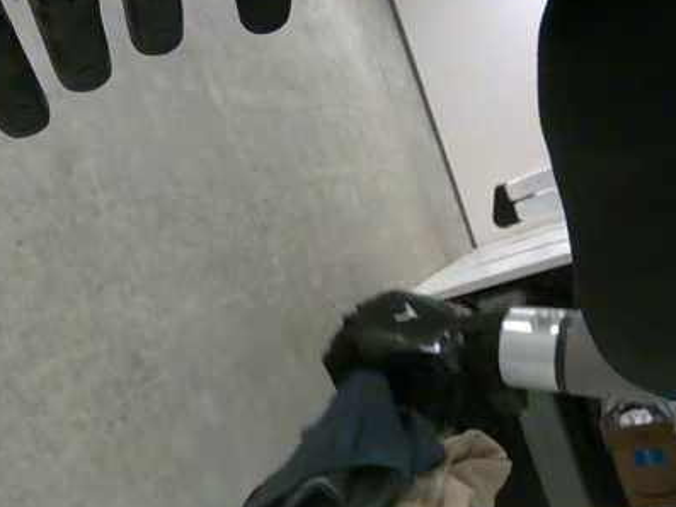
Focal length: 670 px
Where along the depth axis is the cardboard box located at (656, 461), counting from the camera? 175.0 centimeters
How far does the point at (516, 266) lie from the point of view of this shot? 165.7 centimeters
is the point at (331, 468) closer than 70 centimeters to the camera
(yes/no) Yes
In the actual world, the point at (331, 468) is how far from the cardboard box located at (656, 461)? 154.5 centimeters
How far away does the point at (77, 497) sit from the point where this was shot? 75.3 centimeters
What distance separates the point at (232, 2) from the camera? 149.7 centimeters
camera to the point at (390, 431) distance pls 51.8 centimeters
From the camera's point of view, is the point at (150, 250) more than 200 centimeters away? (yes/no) No
